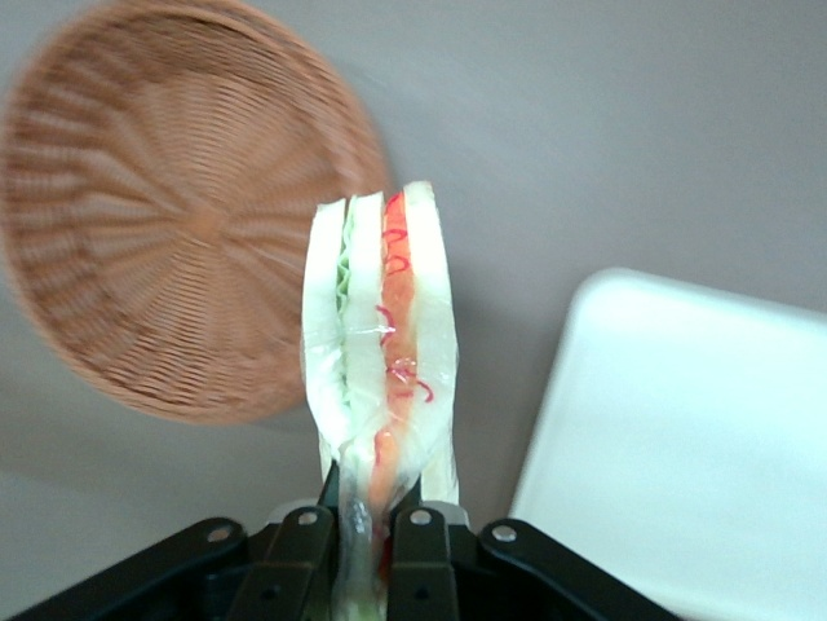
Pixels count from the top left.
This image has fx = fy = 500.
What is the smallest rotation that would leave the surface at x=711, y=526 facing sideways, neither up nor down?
Approximately 89 degrees.

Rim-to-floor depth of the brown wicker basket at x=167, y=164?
Approximately 4.8 centimetres.

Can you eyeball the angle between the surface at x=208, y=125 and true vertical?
Approximately 86 degrees.

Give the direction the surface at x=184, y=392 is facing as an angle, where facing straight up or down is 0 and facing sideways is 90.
Approximately 53 degrees.

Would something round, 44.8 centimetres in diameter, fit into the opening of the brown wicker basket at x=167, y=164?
No.

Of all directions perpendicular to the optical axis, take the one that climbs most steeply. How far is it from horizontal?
Approximately 12 degrees.

